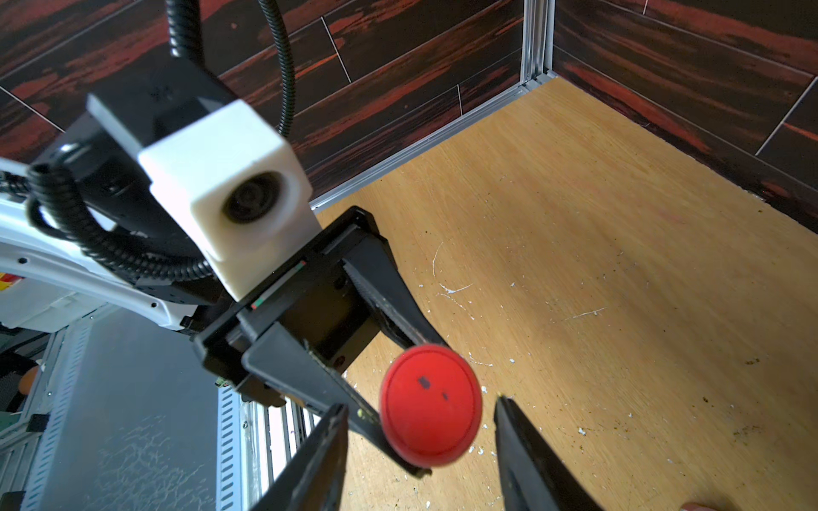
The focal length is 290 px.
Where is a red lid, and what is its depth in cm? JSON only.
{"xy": [430, 389], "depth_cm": 9.3}
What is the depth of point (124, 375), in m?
0.59
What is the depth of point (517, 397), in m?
0.37
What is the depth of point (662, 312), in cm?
36.7
